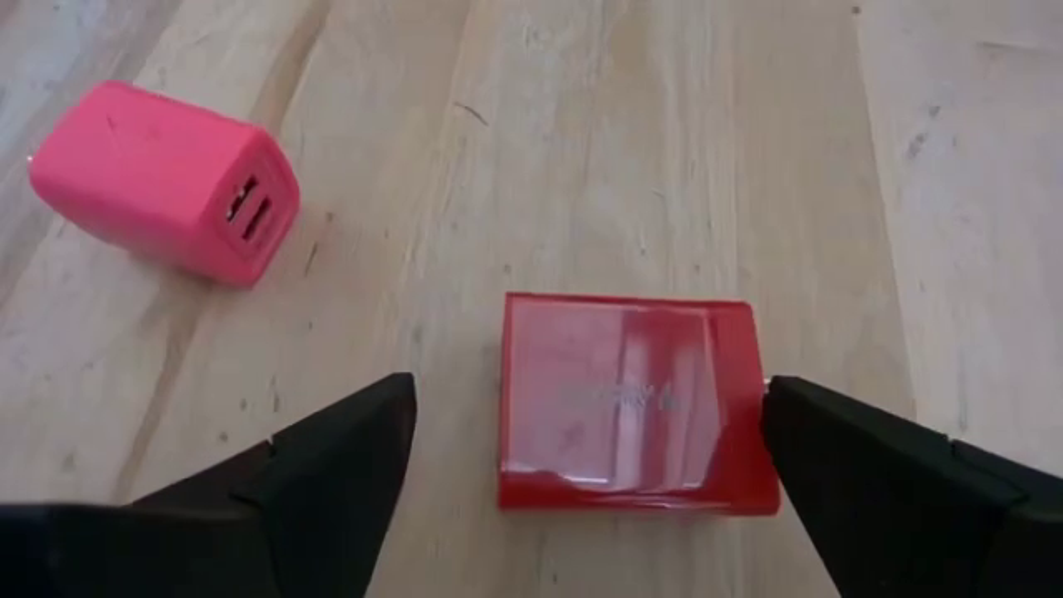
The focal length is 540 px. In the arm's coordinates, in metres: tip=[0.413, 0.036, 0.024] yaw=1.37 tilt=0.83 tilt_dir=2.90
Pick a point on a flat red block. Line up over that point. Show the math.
Flat red block: pixel (631, 422)
Where the gripper would land: (585, 394)
Gap right in the image ~ 0.008 m
Gap up in the image ~ -0.005 m
Image right, in the arm's axes = (cos(yaw), sin(yaw)) = (cos(1.37), sin(1.37)) = (0.199, 0.980)
Image up, in the arm's axes = (-sin(yaw), cos(yaw)) = (-0.980, 0.199)
Move = gap right * image right + gap up * image up = 0.008 * (0.199, 0.980) + (-0.005) * (-0.980, 0.199) = (0.006, 0.007) m
Target = tip + move = (0.413, 0.036) + (0.006, 0.007) = (0.419, 0.043) m
Distance to move = sqrt(0.006**2 + 0.007**2) = 0.009 m
Lined up before moving (within 0.02 m)? 0.009 < 0.02, so yes
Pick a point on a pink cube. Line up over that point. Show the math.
Pink cube: pixel (158, 180)
Where the gripper would land: (585, 394)
Gap right in the image ~ -0.089 m
Gap up in the image ~ 0.040 m
Image right, in the arm's axes = (cos(yaw), sin(yaw)) = (cos(1.37), sin(1.37)) = (0.199, 0.980)
Image up, in the arm's axes = (-sin(yaw), cos(yaw)) = (-0.980, 0.199)
Move = gap right * image right + gap up * image up = -0.089 * (0.199, 0.980) + 0.040 * (-0.980, 0.199) = (-0.057, -0.079) m
Target = tip + move = (0.413, 0.036) + (-0.057, -0.079) = (0.356, -0.043) m
Distance to move = sqrt((-0.057)**2 + (-0.079)**2) = 0.097 m
Lined up before moving (within 0.02 m)? 0.097 >= 0.02, so no
